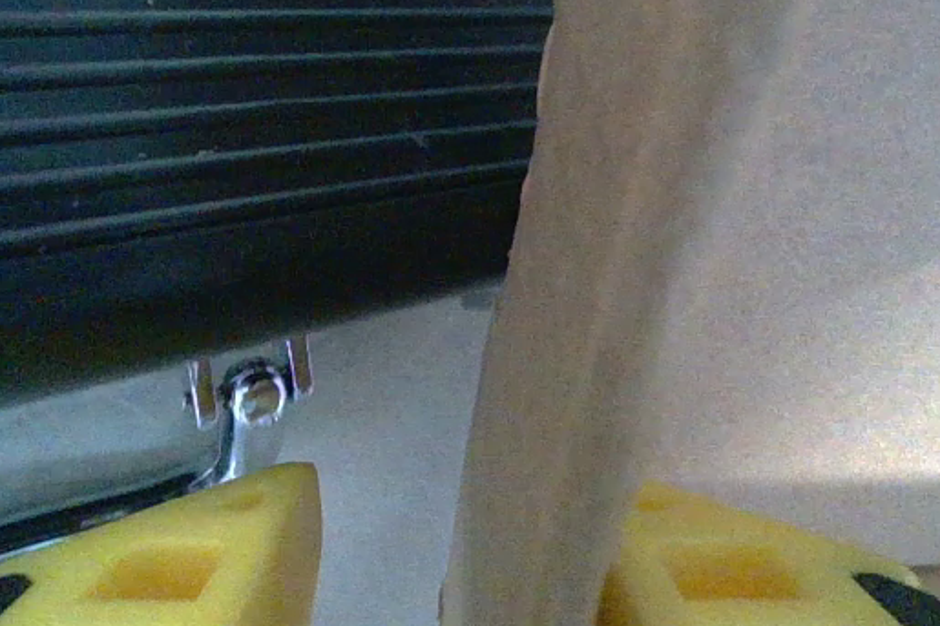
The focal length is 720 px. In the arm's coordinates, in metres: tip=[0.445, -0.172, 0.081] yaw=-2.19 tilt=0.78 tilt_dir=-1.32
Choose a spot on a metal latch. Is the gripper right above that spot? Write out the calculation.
Metal latch: pixel (247, 404)
Spot straight below the gripper: (282, 438)
Gap right in the image ≈ -0.016 m
Gap up in the image ≈ 0.010 m
Image right, in the arm's axes = (cos(yaw), sin(yaw)) = (cos(-2.19), sin(-2.19)) = (-0.580, -0.814)
Image up, in the arm's axes = (-sin(yaw), cos(yaw)) = (0.814, -0.580)
Move = gap right · image right + gap up · image up = -0.016 · (-0.580, -0.814) + 0.010 · (0.814, -0.580) = (0.017, 0.007) m
Goal = tip + move = (0.445, -0.172) + (0.017, 0.007) = (0.462, -0.165) m
Length of the move = √(0.017² + 0.007²) = 0.018 m
Lined up (within 0.02 m)? 0.018 < 0.02, so yes
